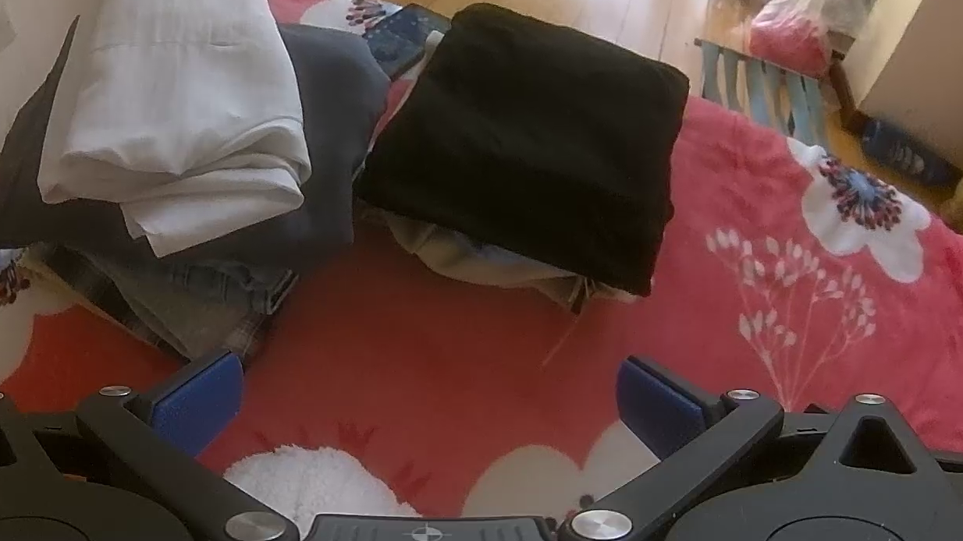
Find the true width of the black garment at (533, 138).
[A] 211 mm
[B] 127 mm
A
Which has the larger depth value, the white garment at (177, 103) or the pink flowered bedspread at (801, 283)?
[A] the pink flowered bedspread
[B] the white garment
A
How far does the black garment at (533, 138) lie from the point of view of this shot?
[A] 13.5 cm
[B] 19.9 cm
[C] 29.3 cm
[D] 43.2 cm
D
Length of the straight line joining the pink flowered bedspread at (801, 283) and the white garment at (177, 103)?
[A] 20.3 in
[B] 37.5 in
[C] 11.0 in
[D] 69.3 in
A
